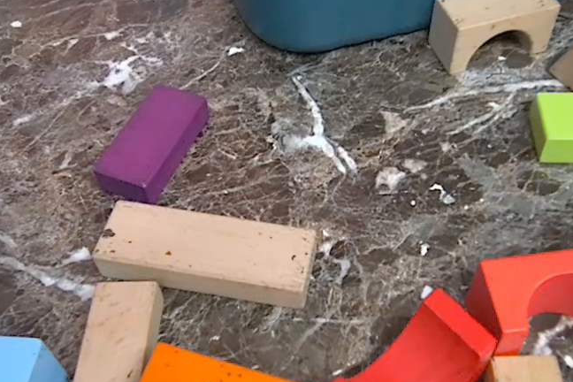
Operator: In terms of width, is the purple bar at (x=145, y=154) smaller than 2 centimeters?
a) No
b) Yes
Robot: a
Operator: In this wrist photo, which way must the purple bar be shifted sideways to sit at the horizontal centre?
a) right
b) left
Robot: a
